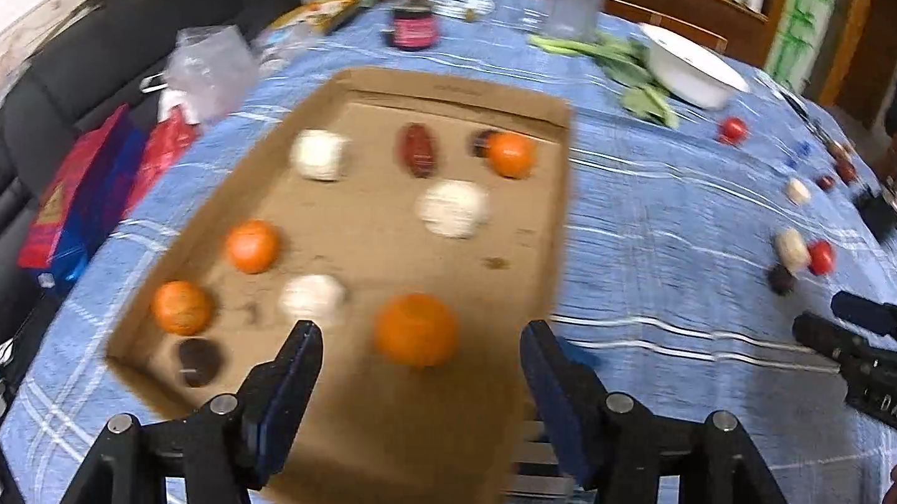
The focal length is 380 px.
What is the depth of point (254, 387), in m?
0.079
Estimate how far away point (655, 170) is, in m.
0.275
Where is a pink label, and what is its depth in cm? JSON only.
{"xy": [411, 22], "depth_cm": 39.4}
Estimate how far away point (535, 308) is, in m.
0.199
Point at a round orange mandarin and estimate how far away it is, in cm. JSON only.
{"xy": [416, 329], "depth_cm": 16.3}
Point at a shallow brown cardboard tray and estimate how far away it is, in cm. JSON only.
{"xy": [455, 491], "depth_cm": 13.9}
